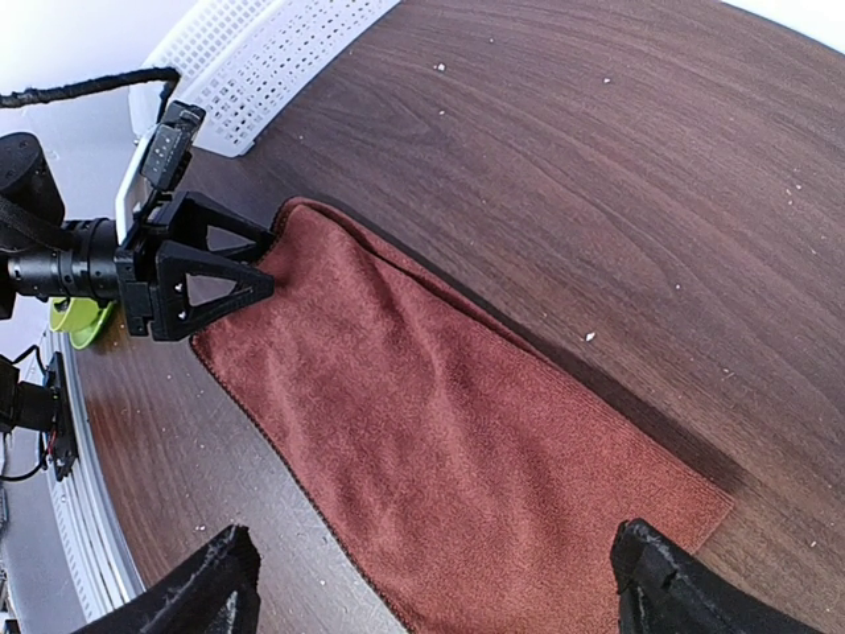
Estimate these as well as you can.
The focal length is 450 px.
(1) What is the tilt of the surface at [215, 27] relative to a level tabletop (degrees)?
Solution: 76
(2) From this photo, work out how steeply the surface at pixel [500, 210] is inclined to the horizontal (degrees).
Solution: 0
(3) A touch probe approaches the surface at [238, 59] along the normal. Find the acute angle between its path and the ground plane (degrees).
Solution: 24
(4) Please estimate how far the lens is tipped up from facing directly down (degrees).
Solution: 32
